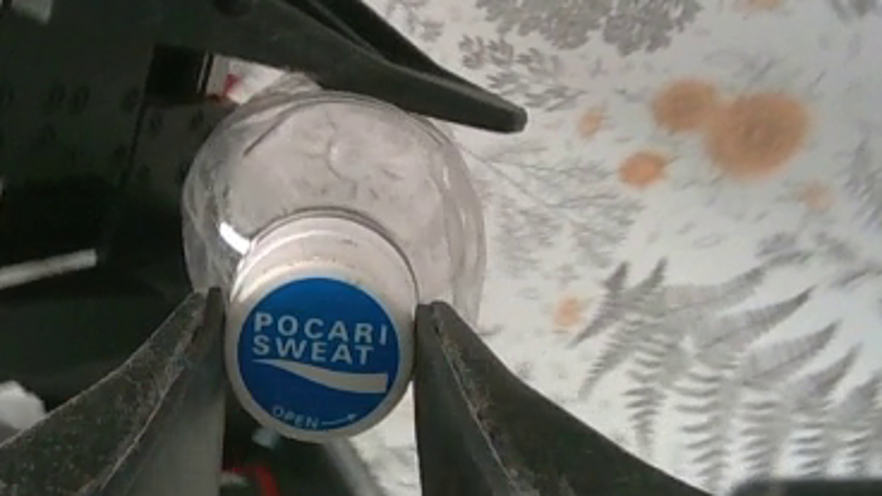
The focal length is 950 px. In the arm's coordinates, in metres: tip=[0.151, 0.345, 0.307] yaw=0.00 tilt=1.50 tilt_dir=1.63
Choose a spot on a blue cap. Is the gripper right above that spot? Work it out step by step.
Blue cap: pixel (317, 336)
Going straight down, the gripper lands at: (322, 316)
Gap right in the picture ≈ 0.004 m
Gap up in the picture ≈ -0.007 m
Picture right, in the arm's axes = (cos(yaw), sin(yaw)) = (cos(0.00), sin(0.00)) = (1.000, 0.000)
Picture up, in the arm's axes = (-sin(yaw), cos(yaw)) = (0.000, 1.000)
Move = gap right × picture right + gap up × picture up = 0.004 × (1.000, 0.000) + (-0.007) × (0.000, 1.000) = (0.004, -0.007) m
Target = tip + move = (0.151, 0.345) + (0.004, -0.007) = (0.155, 0.338) m
Distance to move = √(0.004² + (-0.007)²) = 0.008 m
Lined up (within 0.02 m)? 0.008 < 0.02, so yes
